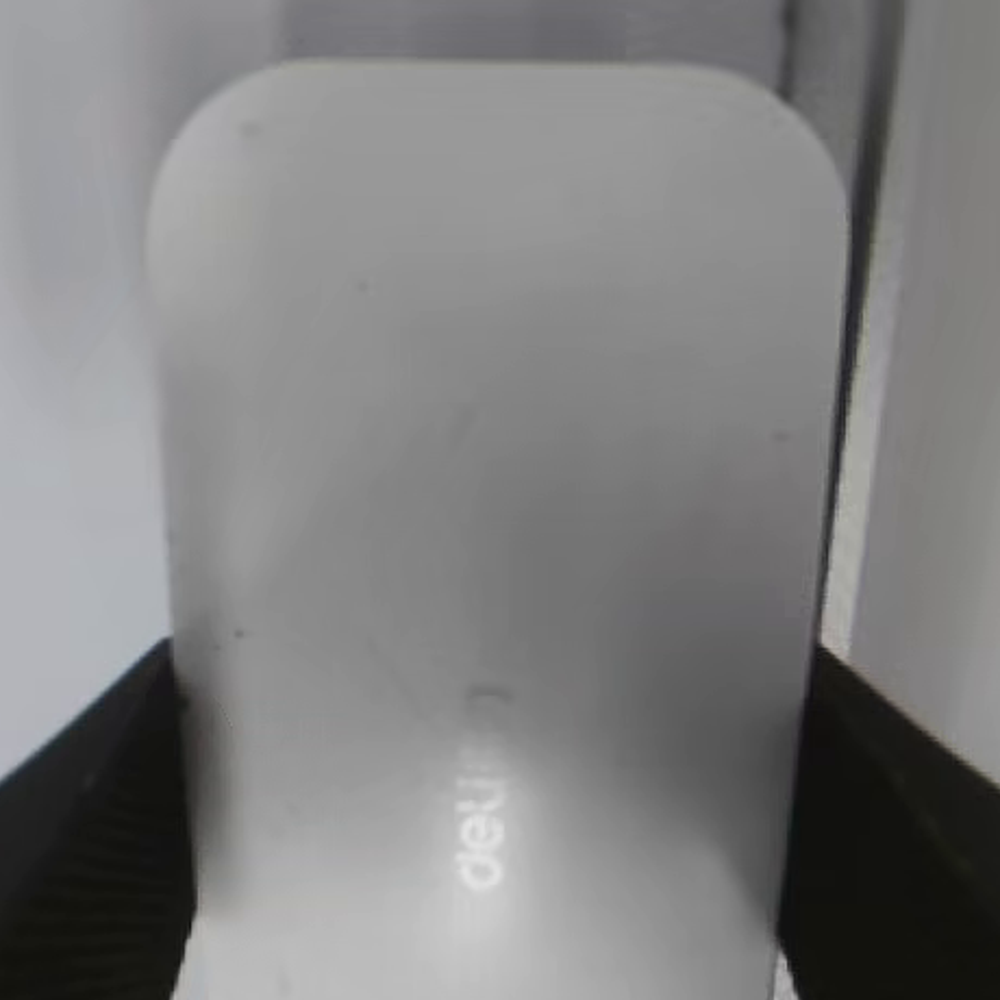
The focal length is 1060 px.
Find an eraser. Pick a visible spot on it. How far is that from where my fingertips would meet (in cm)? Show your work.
Where the fingertips would meet: pixel (481, 705), depth ≈ 12.1 cm
Eraser: pixel (488, 435), depth ≈ 9.8 cm
Forward = object depth − fingertip depth = 9.8 − 12.1 = -2.3 cm
Right of the fingertips ≈ 0.1 cm
Down from the fingertips ≈ -3.0 cm
Distance = √(forward² + right² + down²) = √((-2.3)² + 0.1² + (-3.0)²) = 3.8 cm
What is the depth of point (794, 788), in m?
0.103
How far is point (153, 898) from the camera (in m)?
0.096
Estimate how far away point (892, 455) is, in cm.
16.3
